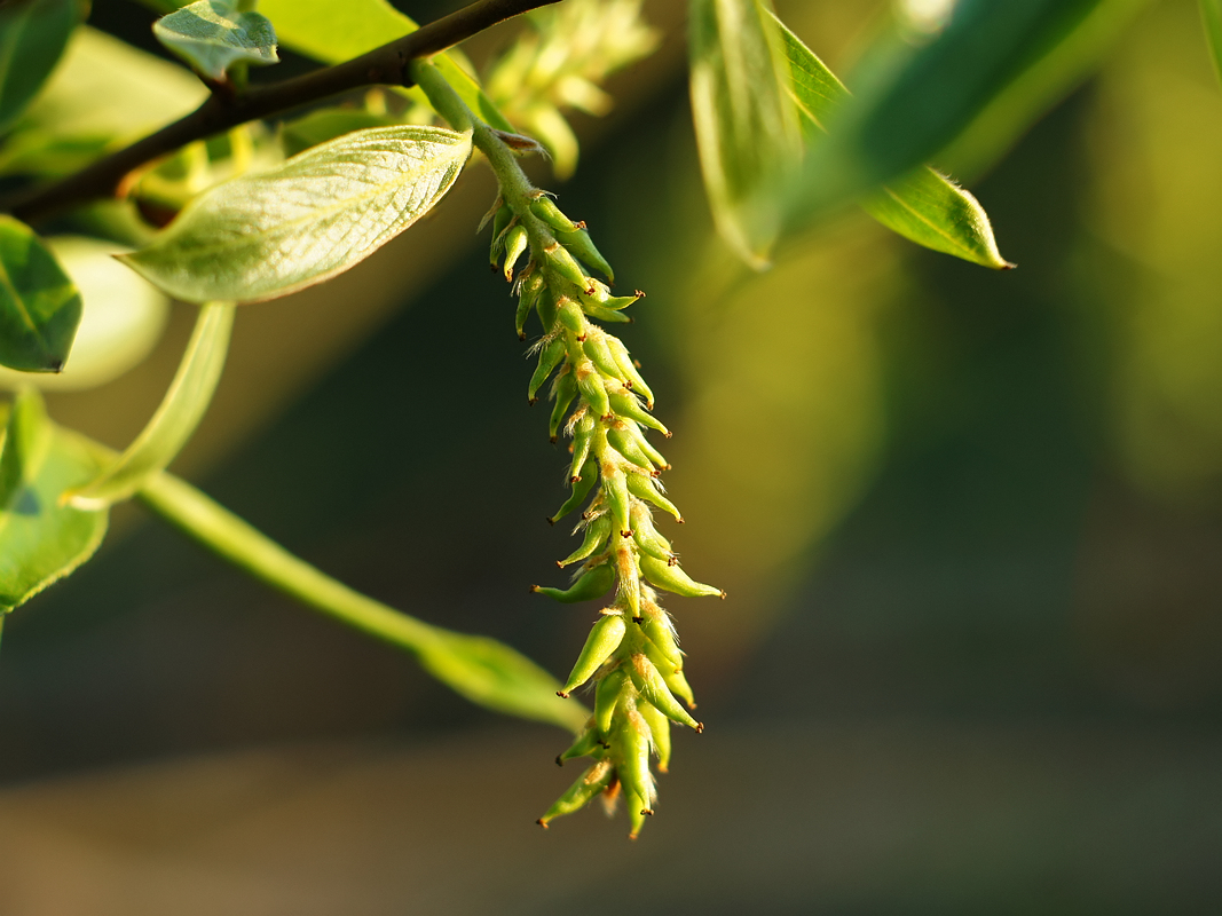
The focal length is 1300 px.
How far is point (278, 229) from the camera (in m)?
0.065
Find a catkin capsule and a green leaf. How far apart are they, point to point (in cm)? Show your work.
Catkin capsule: at (632, 755), depth: about 6.8 cm
Green leaf: at (305, 216), depth: about 6.6 cm
Gap across the image: about 3.2 cm
Depth gap = 6.8 - 6.6 = 0.2 cm
Total distance = sqrt(gap across the image^2 + depth gap^2) = sqrt(3.2^2 + 0.2^2) = 3.2 cm
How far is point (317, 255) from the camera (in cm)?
6.6
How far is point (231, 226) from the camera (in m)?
0.065
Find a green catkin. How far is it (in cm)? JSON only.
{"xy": [612, 513], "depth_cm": 6.7}
